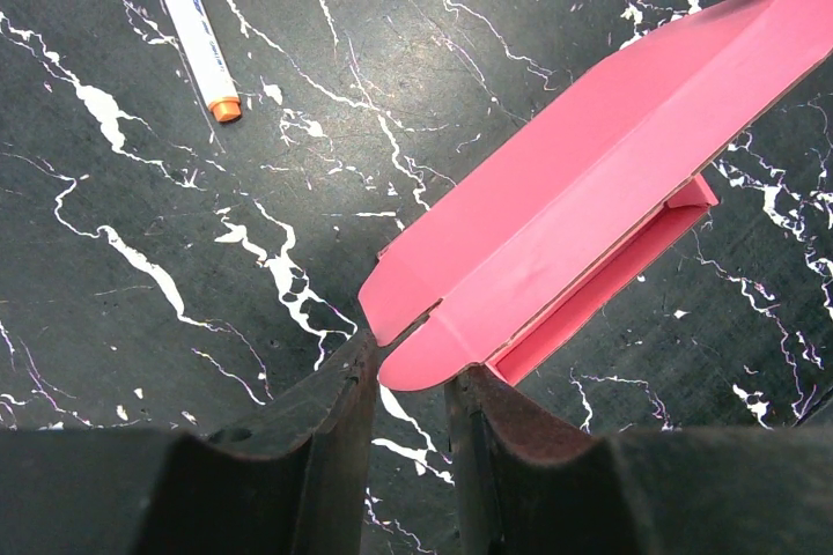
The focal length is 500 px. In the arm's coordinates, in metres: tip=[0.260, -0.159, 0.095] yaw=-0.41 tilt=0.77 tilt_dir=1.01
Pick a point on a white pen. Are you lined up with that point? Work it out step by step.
White pen: pixel (196, 51)
Going straight down, the gripper lands at: (408, 341)
Error right in the image ≈ -0.076 m
Error up in the image ≈ 0.101 m
Image right, in the arm's axes = (cos(yaw), sin(yaw)) = (cos(-0.41), sin(-0.41)) = (0.917, -0.399)
Image up, in the arm's axes = (-sin(yaw), cos(yaw)) = (0.399, 0.917)
Move = error right × image right + error up × image up = -0.076 × (0.917, -0.399) + 0.101 × (0.399, 0.917) = (-0.029, 0.123) m
Target = tip + move = (0.260, -0.159) + (-0.029, 0.123) = (0.231, -0.036) m
Distance to move = √((-0.029)² + 0.123²) = 0.126 m
Lined up (within 0.02 m)? 0.126 ≥ 0.02, so no
